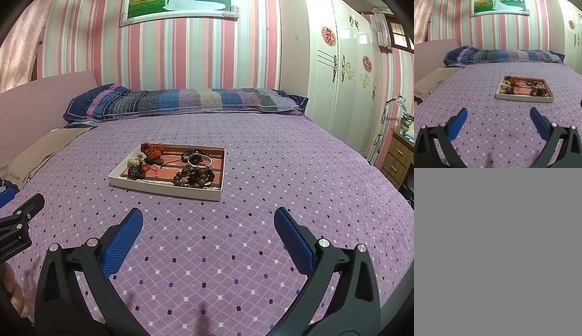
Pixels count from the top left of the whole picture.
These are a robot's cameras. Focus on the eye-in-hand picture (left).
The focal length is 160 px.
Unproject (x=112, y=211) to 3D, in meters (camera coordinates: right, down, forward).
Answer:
(-0.231, 0.118, 0.335)

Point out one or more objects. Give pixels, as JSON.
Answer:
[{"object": "white wardrobe", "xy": [344, 77]}]

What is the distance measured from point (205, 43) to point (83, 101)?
1.393 meters

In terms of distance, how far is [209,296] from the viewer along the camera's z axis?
0.187 m

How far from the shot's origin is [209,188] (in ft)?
1.409

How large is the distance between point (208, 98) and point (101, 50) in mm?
1582

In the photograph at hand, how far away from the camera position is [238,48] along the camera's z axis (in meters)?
1.427

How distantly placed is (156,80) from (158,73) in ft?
0.313

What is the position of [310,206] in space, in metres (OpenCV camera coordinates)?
(0.278, 0.112, 0.349)

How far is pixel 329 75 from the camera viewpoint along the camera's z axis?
1.024m

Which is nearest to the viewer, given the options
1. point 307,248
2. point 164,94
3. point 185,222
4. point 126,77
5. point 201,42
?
point 307,248

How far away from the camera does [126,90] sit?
4.666 ft

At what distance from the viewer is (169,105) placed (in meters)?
1.122

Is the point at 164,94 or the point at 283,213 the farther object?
the point at 164,94

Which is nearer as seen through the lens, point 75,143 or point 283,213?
point 283,213

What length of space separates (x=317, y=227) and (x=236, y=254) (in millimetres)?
210

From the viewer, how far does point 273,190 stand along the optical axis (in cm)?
41.8

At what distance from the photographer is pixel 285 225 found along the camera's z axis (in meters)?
0.091
